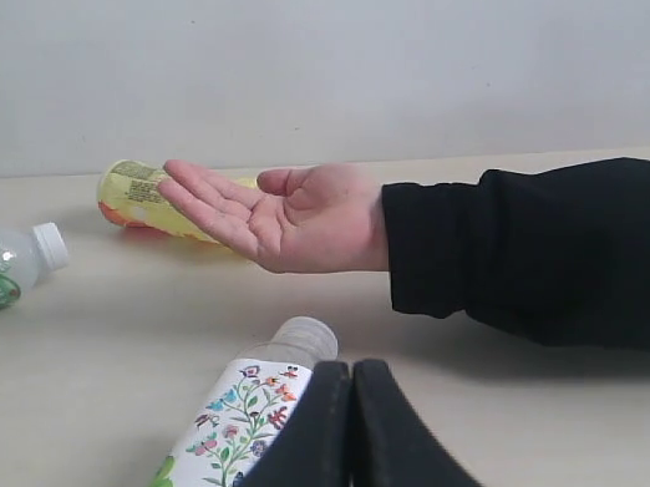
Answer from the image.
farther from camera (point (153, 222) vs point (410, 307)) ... Point (153, 222)
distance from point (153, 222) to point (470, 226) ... 13 inches
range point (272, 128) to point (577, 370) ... 17 inches
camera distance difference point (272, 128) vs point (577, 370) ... 12 inches
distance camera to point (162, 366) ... 17 inches
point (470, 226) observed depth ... 13 inches
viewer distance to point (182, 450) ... 11 inches
